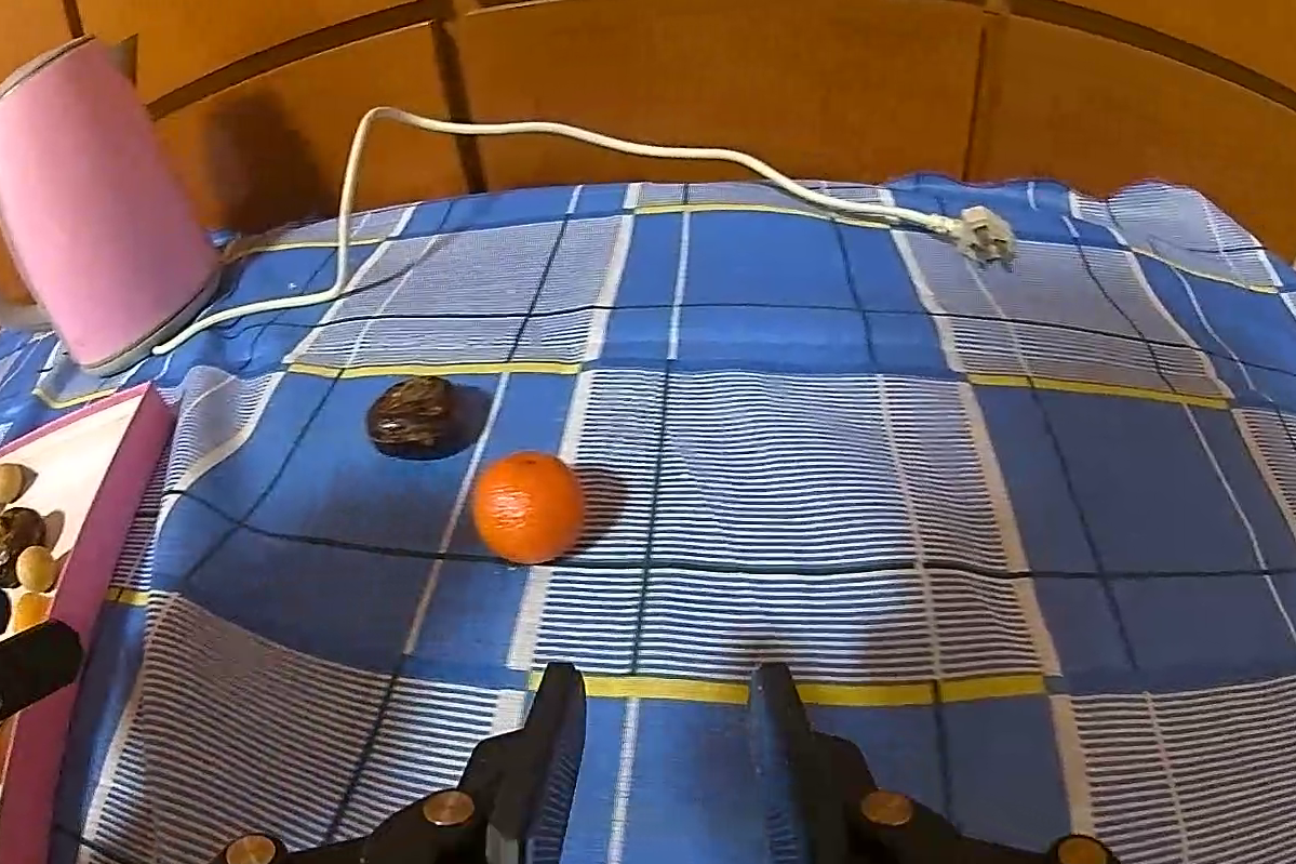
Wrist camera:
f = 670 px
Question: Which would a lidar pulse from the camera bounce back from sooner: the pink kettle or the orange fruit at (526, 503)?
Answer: The orange fruit.

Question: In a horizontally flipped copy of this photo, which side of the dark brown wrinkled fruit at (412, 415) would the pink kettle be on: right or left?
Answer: Right.

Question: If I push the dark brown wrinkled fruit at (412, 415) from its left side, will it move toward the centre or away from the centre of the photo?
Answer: Toward the centre.

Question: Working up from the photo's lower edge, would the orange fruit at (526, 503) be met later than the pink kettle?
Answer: No.

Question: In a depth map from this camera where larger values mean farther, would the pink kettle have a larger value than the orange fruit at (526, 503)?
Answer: Yes.

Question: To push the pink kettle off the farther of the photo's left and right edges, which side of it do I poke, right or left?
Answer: Left.

